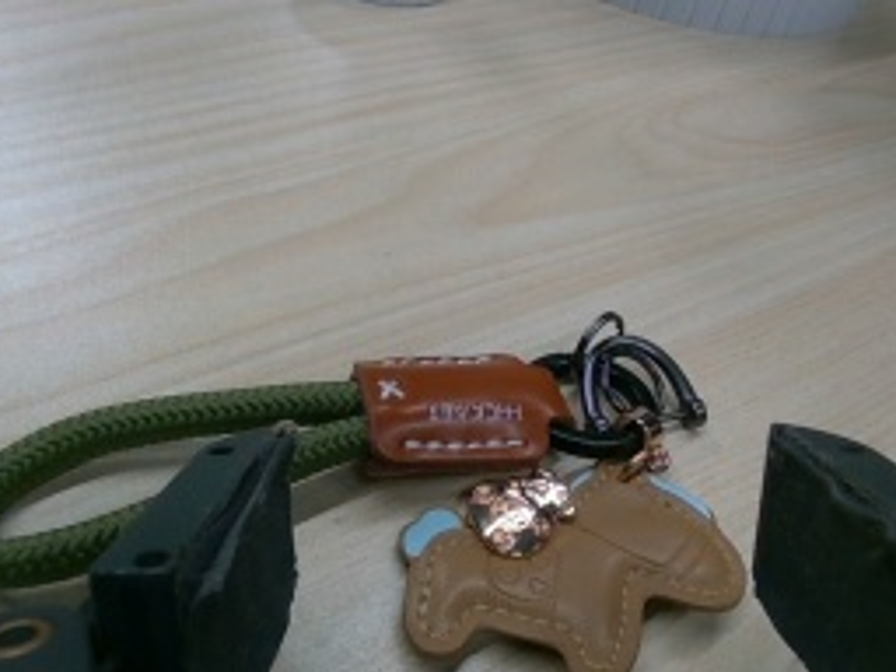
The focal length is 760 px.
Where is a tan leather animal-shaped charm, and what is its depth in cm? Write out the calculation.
Pixel: (642, 551)
Edges: (406, 630), (728, 545)
Apparent size = √((728 − 406)² + (630 − 545)²) = 333 px
Actual size ≈ 5.6 cm
Distance = focal length × actual size / apparent size = 760 × 5.6 / 333 = 12.8 cm
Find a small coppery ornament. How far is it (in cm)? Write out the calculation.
Pixel: (512, 505)
Edges: (471, 526), (570, 504)
Apparent size = √((570 − 471)² + (526 − 504)²) = 101 px
Actual size ≈ 1.8 cm
Distance = focal length × actual size / apparent size = 760 × 1.8 / 101 = 13.5 cm
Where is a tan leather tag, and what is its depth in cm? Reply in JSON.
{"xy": [463, 411], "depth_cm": 13.2}
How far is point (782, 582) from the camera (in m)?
0.092
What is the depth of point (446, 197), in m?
0.189
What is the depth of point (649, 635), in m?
0.126
